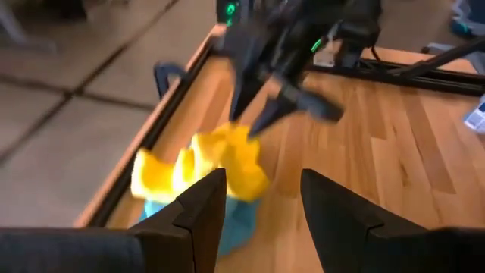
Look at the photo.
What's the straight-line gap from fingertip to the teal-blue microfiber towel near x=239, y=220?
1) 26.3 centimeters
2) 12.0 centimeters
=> 1)
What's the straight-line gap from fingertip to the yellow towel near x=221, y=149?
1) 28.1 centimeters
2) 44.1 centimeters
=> 1)
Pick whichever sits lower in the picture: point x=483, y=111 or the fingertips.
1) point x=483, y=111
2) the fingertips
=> 2)
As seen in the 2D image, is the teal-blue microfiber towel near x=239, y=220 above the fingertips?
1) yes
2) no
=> 2)
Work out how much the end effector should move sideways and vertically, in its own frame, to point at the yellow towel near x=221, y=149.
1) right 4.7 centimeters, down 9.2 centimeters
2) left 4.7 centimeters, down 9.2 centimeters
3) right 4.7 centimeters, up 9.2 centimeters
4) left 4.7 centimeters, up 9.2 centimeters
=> 2)
